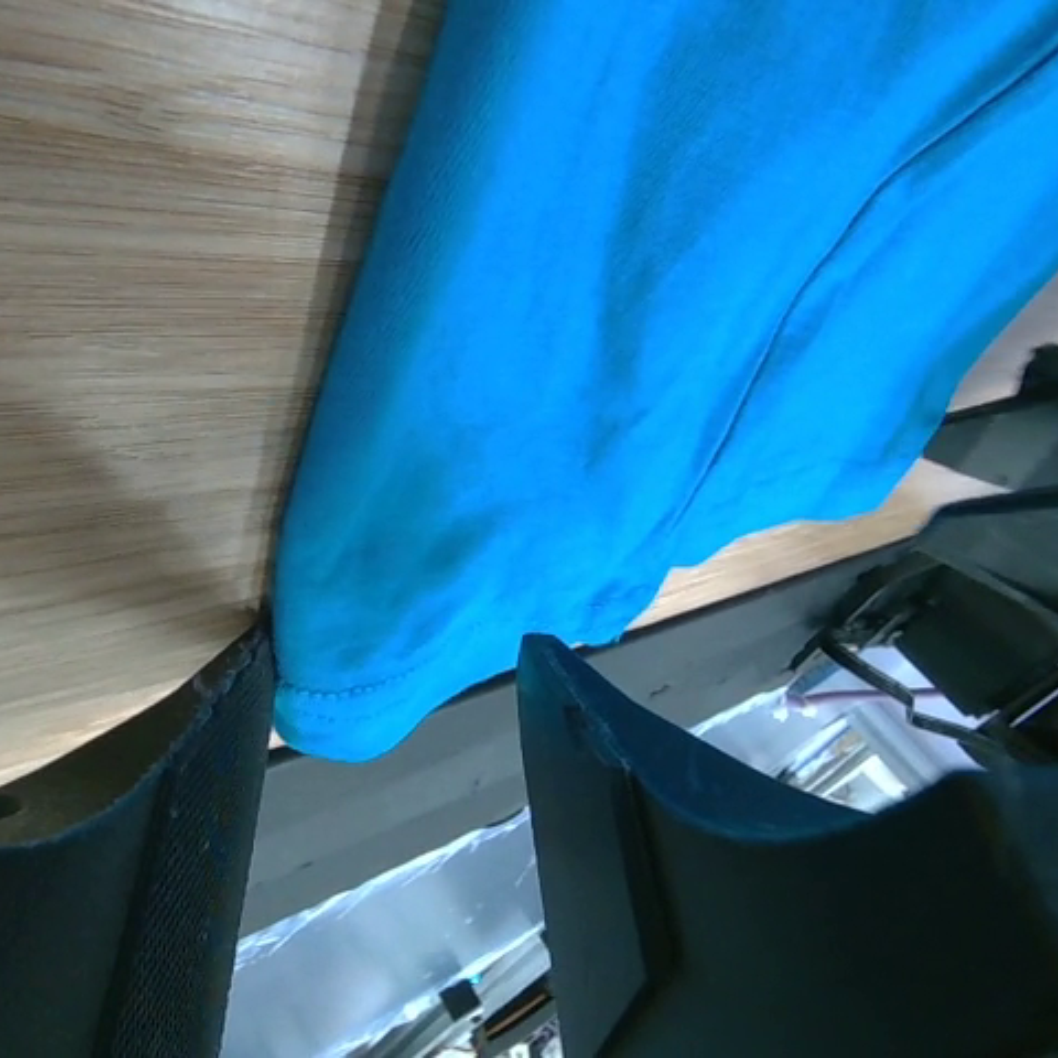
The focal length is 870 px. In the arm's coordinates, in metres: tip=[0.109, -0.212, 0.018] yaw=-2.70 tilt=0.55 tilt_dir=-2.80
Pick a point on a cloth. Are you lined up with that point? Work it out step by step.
Cloth: pixel (697, 254)
Spot straight below the gripper: (399, 639)
Offset right in the image ≈ 0.050 m
Offset up in the image ≈ 0.059 m
Image right, in the arm's axes = (cos(yaw), sin(yaw)) = (cos(-2.70), sin(-2.70)) = (-0.904, -0.427)
Image up, in the arm's axes = (-sin(yaw), cos(yaw)) = (0.427, -0.904)
Move = offset right × image right + offset up × image up = 0.050 × (-0.904, -0.427) + 0.059 × (0.427, -0.904) = (-0.020, -0.075) m
New position = tip + move = (0.109, -0.212) + (-0.020, -0.075) = (0.089, -0.287) m
Length of the move = √((-0.020)² + (-0.075)²) = 0.078 m
Lined up (within 0.02 m)? 0.078 ≥ 0.02, so no
